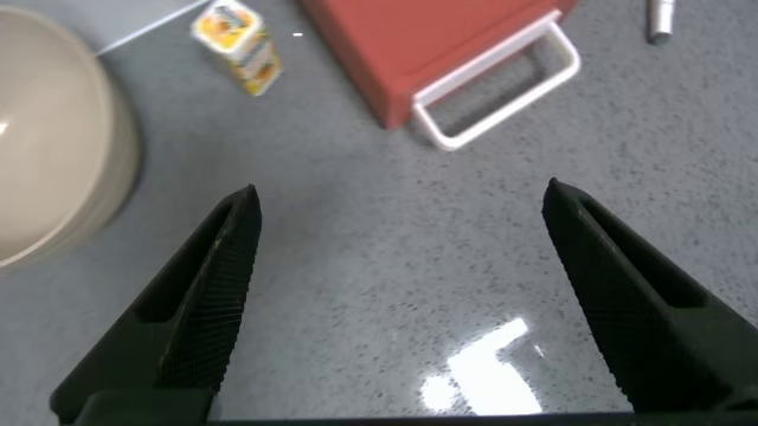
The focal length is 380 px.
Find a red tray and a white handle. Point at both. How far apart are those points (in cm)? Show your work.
Red tray: at (404, 42), depth ≈ 29.8 cm
White handle: at (543, 28), depth ≈ 32.6 cm
Gap in the image plane ≈ 12.4 cm
Depth gap = 32.6 - 29.8 = 2.8 cm
Distance = √(gap in the image plane² + depth gap²) = √(12.4² + 2.8²) = 12.7 cm
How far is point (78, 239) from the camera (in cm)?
29.2
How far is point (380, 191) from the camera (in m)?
0.354
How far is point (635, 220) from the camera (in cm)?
35.1
